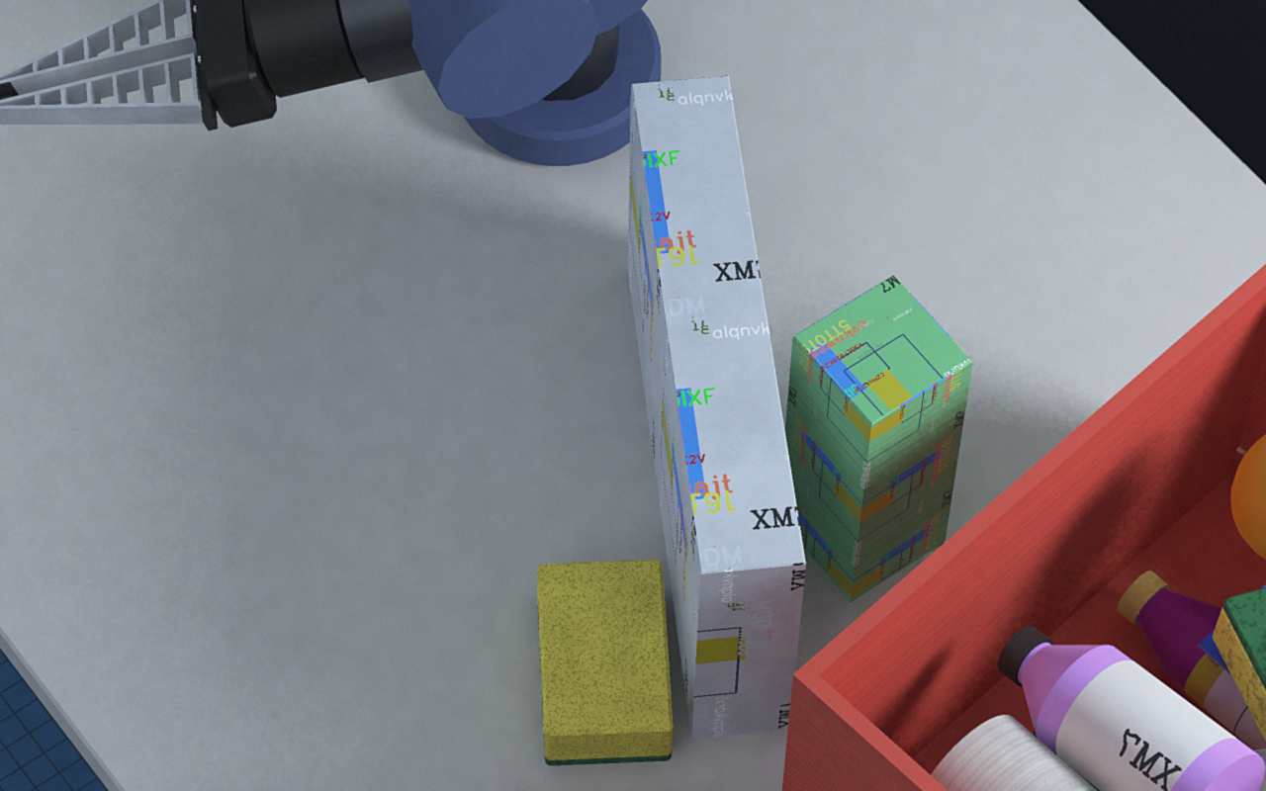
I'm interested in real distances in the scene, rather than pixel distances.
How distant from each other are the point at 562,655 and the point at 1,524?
34.5 cm

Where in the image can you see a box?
[713,408]

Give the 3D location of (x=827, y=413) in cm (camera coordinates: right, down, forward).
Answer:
(10.6, 1.0, 216.5)

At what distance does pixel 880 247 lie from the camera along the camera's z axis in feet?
7.93

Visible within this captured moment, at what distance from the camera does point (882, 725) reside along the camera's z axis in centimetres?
214.7

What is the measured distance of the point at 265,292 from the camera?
2395mm

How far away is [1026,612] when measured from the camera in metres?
2.21

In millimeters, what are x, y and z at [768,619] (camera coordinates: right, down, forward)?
(72, 120, 2129)

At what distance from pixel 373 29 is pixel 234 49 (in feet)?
0.26

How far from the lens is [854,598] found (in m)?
2.28

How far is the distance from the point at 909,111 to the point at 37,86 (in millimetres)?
562

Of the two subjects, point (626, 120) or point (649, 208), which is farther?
point (626, 120)

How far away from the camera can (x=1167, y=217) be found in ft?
7.98

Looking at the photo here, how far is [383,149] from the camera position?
2.45 metres

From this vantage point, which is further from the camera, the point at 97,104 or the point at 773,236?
the point at 773,236

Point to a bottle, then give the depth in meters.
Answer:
(1123, 721), 2.045 meters

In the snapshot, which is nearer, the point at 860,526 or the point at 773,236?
the point at 860,526

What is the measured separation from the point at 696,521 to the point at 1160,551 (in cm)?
34.3

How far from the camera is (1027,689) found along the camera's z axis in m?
2.09
